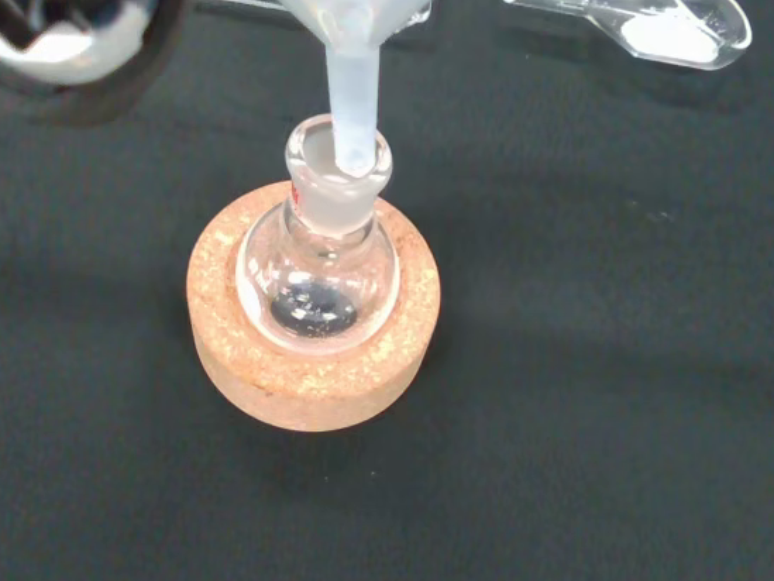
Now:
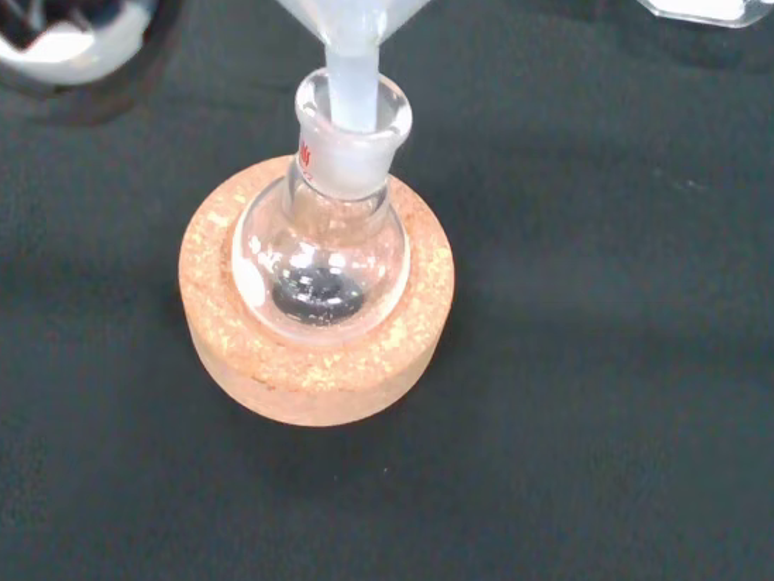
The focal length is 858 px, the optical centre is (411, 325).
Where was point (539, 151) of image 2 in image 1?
[523, 180]
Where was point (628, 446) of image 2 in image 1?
[598, 457]
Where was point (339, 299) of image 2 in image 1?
[333, 315]
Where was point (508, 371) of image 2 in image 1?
[489, 385]
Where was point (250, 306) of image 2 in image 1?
[251, 319]
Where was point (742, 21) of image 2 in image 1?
[715, 64]
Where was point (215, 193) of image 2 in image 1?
[221, 214]
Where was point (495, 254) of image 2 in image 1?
[480, 275]
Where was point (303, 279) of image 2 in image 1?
[300, 297]
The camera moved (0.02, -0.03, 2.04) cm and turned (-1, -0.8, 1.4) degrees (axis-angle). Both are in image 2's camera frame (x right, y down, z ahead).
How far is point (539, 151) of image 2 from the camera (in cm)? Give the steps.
In image 1: (523, 180)
Lens distortion: small
With the camera's turn undone = (523, 180) rotated by (1, 0.8, -1.4) degrees = (532, 161)
Parallax in y = 161 - 151 = 10 px
Pixels from centre = 161 - 325 = -164 px
Depth = (focal length × move down - pixels from centre × move ahead) / parallax = (858 × (-0.03) - (-164) × 2.04) / 10 = (-25.74 - (-334.56)) / 10 = 308.82 / 10 = 30.9 cm
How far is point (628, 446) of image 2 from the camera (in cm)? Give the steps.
In image 1: (598, 457)
Lens distortion: small
With the camera's turn undone = (598, 457) rotated by (1, 0.8, -1.4) degrees = (613, 437)
Parallax in x = 613 - 628 = -15 px
Pixels from centre = 613 - 411 = 202 px
Depth = (focal length × move right - pixels from centre × move ahead) / parallax = (858 × 0.02 - 202 × 2.04) / (-15) = (17.16 - 412.08) / (-15) = -394.92 / (-15) = 26.3 cm
